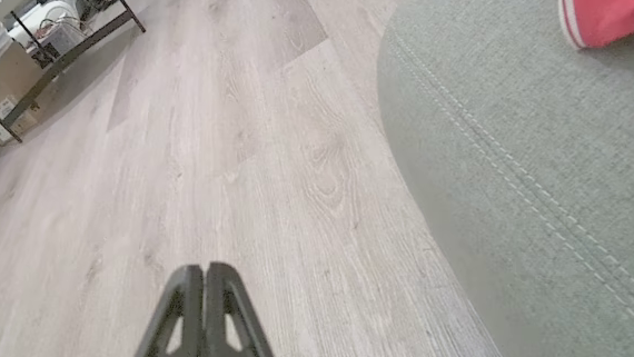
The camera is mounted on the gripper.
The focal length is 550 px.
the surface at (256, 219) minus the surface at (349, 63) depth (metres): -0.23
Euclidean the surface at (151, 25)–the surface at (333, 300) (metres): 1.94
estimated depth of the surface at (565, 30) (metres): 0.32
